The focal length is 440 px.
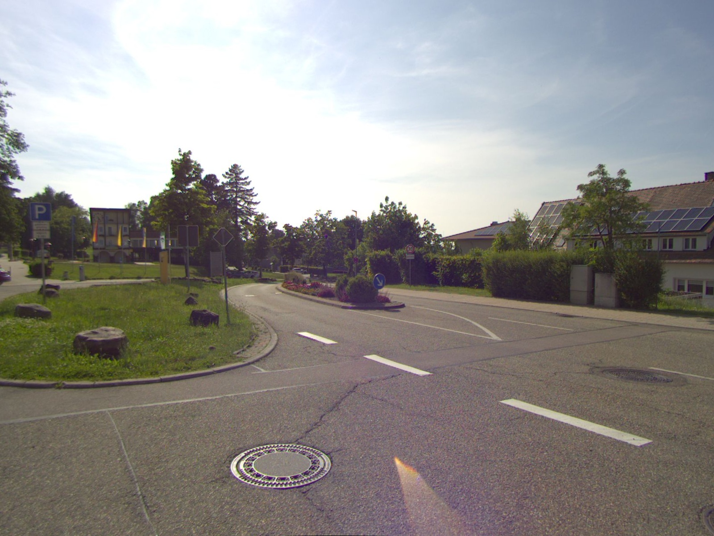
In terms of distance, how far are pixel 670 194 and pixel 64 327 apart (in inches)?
1809

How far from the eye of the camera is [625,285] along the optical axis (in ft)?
53.5

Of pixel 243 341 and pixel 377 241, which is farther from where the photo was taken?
pixel 377 241

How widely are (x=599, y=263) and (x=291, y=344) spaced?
13764 mm

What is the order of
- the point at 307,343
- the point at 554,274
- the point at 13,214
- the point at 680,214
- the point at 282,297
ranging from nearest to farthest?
1. the point at 307,343
2. the point at 554,274
3. the point at 282,297
4. the point at 680,214
5. the point at 13,214

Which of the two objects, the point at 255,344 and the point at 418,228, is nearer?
the point at 255,344

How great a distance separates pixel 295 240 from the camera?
2941 inches

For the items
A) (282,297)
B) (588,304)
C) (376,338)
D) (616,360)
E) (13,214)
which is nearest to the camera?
(616,360)

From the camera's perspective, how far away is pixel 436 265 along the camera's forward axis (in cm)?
3451

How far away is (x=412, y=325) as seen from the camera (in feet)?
37.5

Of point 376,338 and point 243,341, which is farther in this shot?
point 376,338

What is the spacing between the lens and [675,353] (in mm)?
8268

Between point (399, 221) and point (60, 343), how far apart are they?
42079 millimetres

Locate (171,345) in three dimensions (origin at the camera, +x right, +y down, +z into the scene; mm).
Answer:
(-3076, 1240, 7153)

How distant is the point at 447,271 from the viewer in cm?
3346

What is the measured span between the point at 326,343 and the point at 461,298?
13.2 metres

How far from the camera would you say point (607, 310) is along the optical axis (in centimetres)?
1526

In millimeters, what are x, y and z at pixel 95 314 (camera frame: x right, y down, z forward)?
(-6062, 1026, 9925)

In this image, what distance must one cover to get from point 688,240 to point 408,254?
887 inches

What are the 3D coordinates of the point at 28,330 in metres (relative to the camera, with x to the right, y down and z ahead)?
(-5.90, 1.08, 7.64)

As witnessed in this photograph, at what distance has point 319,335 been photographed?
961 cm

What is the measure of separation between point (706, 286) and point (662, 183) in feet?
37.7

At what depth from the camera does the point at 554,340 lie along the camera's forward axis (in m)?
9.54
